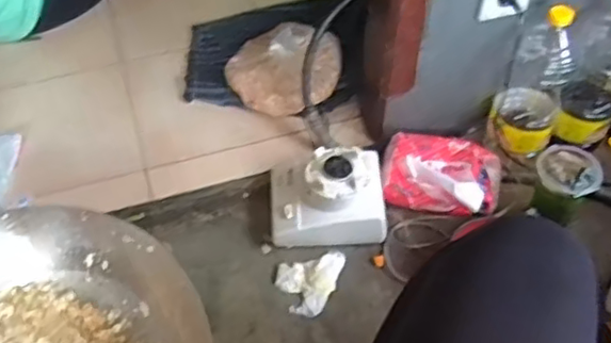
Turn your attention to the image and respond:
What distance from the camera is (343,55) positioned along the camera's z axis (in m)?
1.262

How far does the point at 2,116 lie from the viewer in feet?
4.038

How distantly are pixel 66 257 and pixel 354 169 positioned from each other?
458 mm

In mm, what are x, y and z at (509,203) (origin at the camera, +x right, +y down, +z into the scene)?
(347, 56, 1156)

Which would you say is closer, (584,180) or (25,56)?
(584,180)

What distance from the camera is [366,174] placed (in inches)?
41.13

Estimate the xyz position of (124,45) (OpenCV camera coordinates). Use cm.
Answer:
(-38.0, -26.4, 138.3)

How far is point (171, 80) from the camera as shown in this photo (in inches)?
50.79

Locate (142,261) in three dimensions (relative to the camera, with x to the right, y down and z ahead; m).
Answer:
(-0.228, 0.126, 0.918)

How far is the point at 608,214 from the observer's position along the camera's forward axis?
111.9 cm

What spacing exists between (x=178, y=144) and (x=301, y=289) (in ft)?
1.126

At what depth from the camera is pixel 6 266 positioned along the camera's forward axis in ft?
3.182

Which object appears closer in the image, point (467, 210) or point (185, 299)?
point (185, 299)

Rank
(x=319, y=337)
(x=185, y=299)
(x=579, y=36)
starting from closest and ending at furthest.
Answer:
(x=185, y=299) → (x=319, y=337) → (x=579, y=36)

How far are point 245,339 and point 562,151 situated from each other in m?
0.561

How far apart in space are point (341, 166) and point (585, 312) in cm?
56.2

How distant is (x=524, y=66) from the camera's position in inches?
42.49

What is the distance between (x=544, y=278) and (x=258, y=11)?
3.503 feet

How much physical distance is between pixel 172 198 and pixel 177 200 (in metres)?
0.010

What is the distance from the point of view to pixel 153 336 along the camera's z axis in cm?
92.9

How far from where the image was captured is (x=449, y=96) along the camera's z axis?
3.627 feet

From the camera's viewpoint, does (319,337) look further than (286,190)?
No

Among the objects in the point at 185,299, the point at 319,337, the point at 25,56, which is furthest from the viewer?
the point at 25,56
